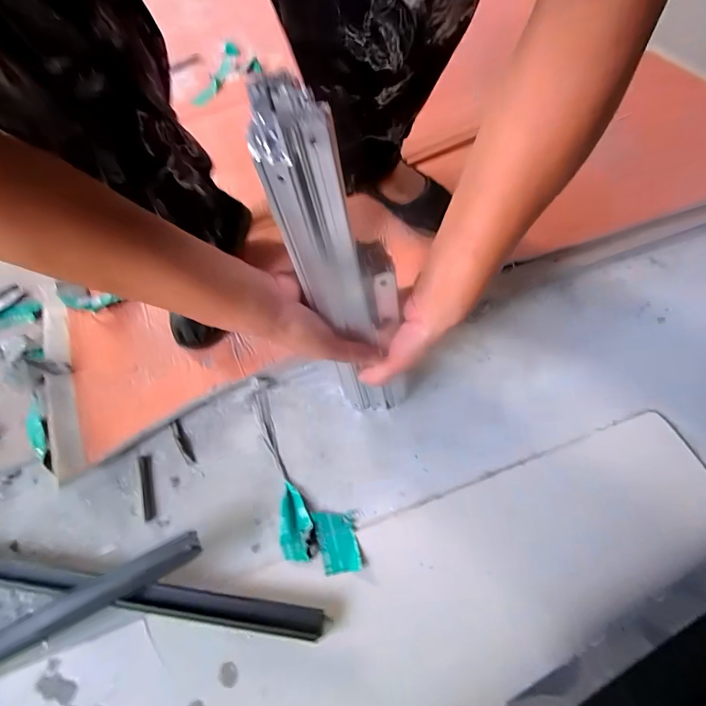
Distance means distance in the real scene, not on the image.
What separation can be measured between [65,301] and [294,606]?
54.9cm

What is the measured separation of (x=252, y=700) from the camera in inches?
13.89

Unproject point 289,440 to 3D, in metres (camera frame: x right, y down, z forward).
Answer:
(-0.081, 0.112, 0.474)

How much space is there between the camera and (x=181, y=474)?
1.523ft

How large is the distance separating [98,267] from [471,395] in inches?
16.29

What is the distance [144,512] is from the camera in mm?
441

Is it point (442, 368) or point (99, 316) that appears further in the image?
point (99, 316)

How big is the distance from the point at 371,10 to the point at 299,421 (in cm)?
41.3

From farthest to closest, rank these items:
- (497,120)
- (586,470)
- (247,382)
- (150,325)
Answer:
1. (150,325)
2. (247,382)
3. (586,470)
4. (497,120)

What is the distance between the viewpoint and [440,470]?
439 millimetres

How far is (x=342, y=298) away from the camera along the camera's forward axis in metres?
0.31

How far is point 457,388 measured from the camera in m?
0.49

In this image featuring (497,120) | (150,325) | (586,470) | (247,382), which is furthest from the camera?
(150,325)

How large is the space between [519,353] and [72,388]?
1.972 feet

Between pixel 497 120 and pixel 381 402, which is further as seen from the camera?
pixel 381 402

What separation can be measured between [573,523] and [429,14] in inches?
18.89

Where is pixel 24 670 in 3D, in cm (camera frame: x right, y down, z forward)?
(-32.7, 31.7, 37.3)

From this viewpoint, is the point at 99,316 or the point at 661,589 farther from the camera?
the point at 99,316

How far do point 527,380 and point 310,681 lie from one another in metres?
0.41

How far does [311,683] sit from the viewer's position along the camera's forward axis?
357 mm

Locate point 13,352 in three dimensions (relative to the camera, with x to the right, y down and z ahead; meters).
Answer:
(-0.501, -0.001, 0.551)

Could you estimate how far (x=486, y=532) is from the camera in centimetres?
39.4

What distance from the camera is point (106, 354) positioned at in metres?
0.53
